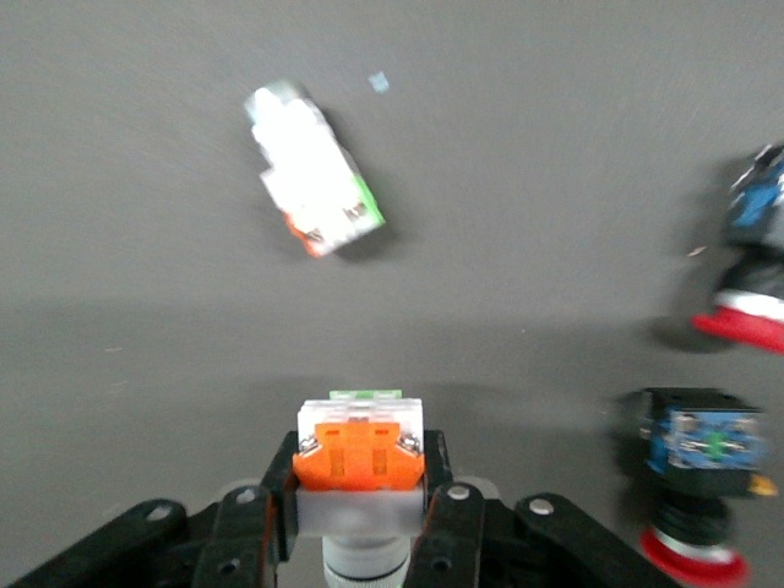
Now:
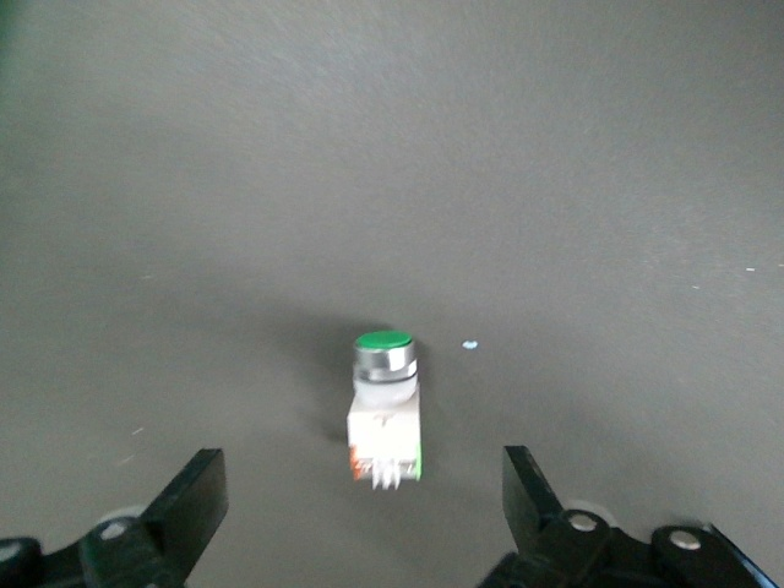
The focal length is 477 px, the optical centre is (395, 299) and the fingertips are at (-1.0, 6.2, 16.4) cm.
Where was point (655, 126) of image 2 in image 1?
out of view
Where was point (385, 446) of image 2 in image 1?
[320, 202]
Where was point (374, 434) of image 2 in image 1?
[298, 189]
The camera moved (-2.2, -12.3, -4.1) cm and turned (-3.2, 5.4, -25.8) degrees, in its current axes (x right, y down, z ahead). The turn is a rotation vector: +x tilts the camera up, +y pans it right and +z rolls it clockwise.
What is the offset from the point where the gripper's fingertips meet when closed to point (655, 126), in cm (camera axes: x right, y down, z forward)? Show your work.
Match in image 1: out of view, so can't triangulate
Depth ≈ 20.9 cm
Right of the camera ≈ 11.6 cm
Down from the camera ≈ -7.7 cm
Offset = (right, down, depth) − fingertips = (11.6, -7.7, 20.9) − (-1.0, 6.2, 16.4) = (12.6, -13.9, 4.5) cm
Would closing now pinch that exact spot? no
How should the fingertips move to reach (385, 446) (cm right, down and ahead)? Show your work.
Match in image 1: (320, 202)
Lens distortion: small
With the camera's turn undone = (320, 202) rotated by (3.2, -5.4, 25.8) degrees = (331, 139)
Shift in y = 139 − 446 = -307 px
Pixels from centre = 139 − 299 = -160 px
Depth = (focal length × move down − pixels from centre × move ahead) / shift = (477 × (-12.3) − (-160) × (-4.1)) / (-307) = (-5867.1 − 656) / (-307) = -6523.1 / (-307) = 21.2 cm
Right of the camera = (x − centre x) × depth / focal length = (385 − 395) × 21.2 / 477 = -0.4 cm
Down from the camera = (y − centre y) × depth / focal length = (446 − 299) × 21.2 / 477 = 6.5 cm
Offset = (right, down, depth) − fingertips = (-0.4, 6.5, 21.2) − (-1.0, 6.2, 16.4) = (0.6, 0.3, 4.8) cm
Would closing now pinch that exact spot? no
